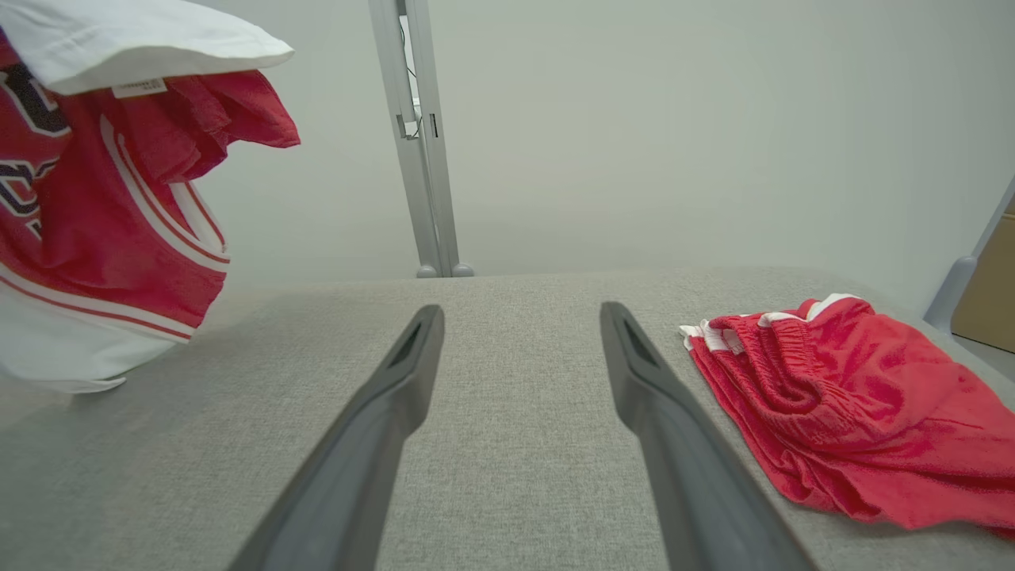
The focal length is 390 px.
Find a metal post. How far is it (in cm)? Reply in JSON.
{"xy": [411, 143], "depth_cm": 63.1}
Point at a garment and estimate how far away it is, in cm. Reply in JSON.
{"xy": [96, 215], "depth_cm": 23.9}
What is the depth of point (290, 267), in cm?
75.5
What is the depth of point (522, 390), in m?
0.27
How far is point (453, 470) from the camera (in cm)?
21.6
